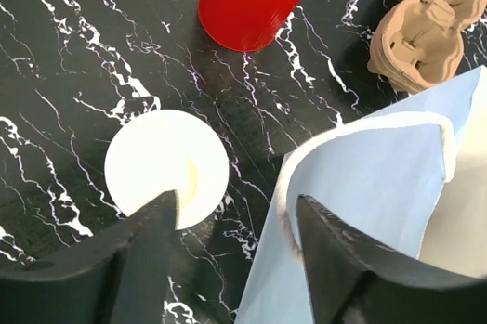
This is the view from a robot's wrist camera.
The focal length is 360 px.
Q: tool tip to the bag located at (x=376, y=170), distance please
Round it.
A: The bag located at (x=376, y=170) is 4 in away.
